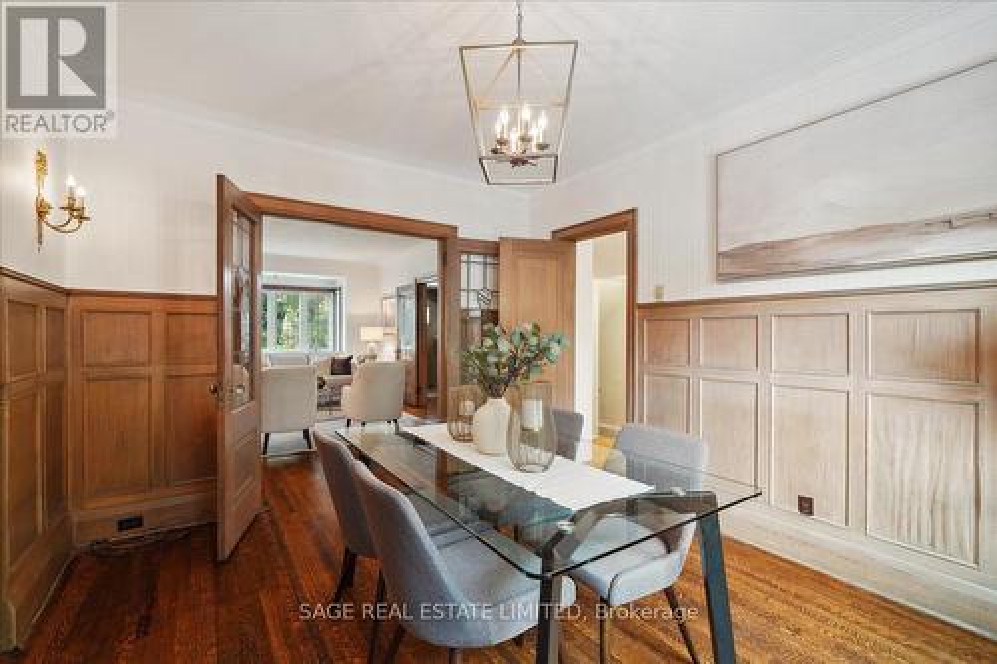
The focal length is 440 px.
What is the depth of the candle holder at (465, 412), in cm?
222.7
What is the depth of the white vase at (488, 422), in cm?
193.4
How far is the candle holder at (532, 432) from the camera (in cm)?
172.5
